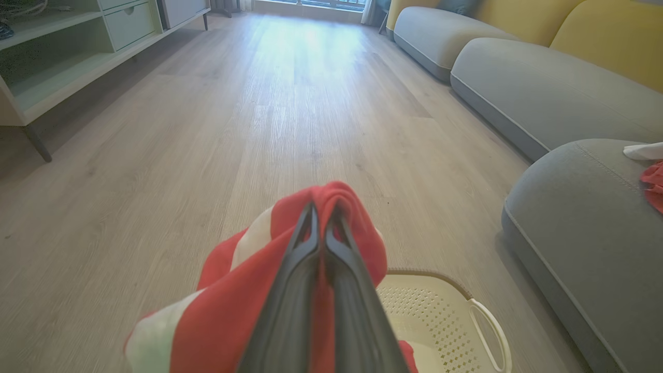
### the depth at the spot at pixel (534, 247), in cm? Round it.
57 cm

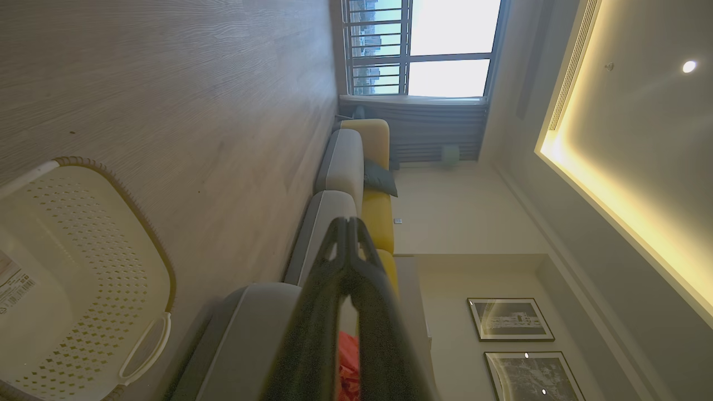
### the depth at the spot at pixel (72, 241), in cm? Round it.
40 cm

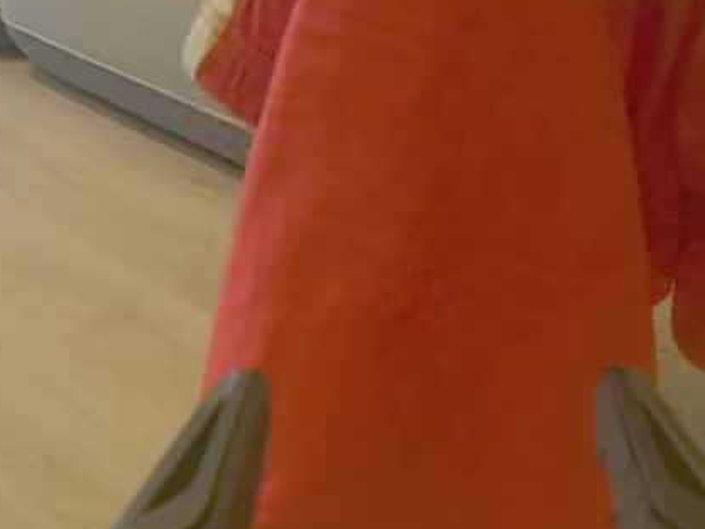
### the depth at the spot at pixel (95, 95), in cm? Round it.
163 cm

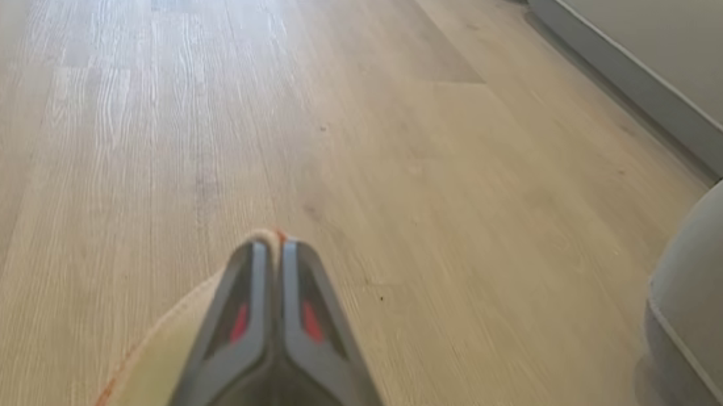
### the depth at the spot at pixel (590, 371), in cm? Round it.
85 cm

